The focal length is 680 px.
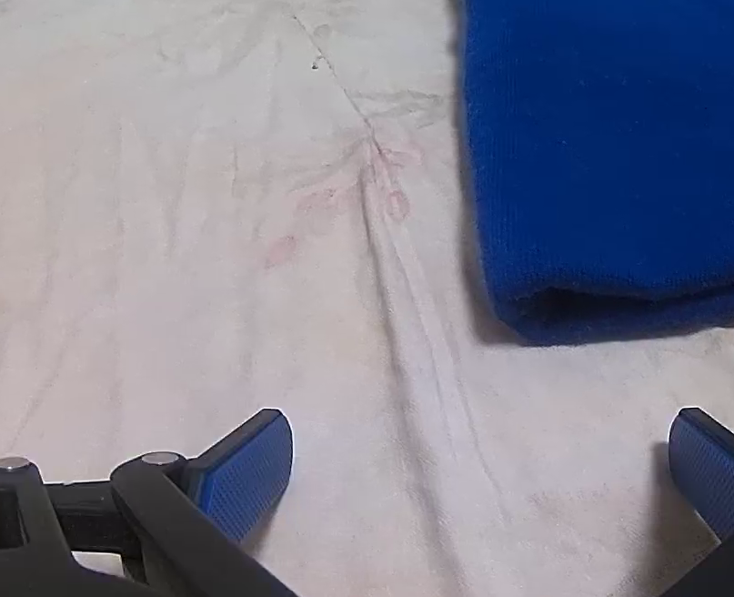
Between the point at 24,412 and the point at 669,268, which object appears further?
the point at 24,412

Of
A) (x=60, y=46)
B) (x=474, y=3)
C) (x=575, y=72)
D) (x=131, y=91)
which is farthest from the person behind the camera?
(x=60, y=46)

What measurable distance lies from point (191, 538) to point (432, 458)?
0.09 m

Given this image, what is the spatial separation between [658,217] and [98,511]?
0.15 metres

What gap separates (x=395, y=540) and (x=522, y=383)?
5.2cm

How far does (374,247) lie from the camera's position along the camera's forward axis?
0.21m

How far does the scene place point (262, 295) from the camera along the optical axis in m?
0.20

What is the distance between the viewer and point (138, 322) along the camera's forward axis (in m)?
0.20

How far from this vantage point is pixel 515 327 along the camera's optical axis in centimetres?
17.5

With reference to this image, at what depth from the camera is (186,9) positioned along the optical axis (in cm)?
37.2

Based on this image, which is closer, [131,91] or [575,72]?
[575,72]

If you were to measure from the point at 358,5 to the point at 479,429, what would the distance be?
0.850 feet

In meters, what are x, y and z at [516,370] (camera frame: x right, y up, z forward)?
(0.038, -0.019, 0.171)

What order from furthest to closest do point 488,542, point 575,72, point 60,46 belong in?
point 60,46 > point 575,72 > point 488,542

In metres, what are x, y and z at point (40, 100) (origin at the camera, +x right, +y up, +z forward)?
(-0.179, 0.101, 0.324)

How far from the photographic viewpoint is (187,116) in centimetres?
28.3

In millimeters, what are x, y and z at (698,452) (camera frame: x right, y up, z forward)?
(62, -31, 117)

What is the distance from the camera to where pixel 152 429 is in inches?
6.90

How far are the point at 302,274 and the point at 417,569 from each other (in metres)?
0.10

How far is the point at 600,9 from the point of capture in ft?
0.78

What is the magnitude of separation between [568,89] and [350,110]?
0.295ft

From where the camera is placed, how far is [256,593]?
0.07 m

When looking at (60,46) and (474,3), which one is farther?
(60,46)
